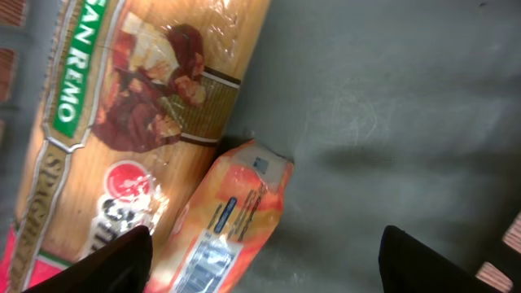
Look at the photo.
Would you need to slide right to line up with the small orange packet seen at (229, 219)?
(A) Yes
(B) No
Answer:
(B)
